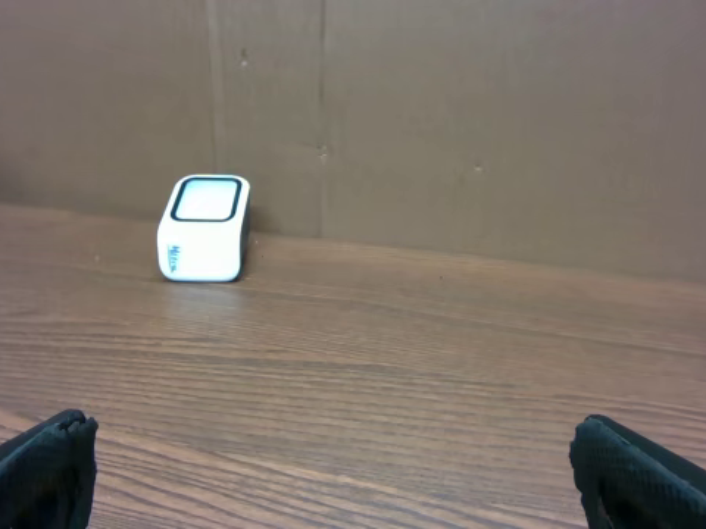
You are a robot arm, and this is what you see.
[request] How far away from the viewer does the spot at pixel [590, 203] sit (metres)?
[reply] ~0.572 metres.
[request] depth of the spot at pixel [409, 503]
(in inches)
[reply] ~11.5 inches.
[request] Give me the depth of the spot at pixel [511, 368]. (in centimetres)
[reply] ~41.4 centimetres.
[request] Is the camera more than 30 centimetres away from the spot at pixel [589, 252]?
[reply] Yes.
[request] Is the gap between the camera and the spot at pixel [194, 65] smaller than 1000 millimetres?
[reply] Yes.
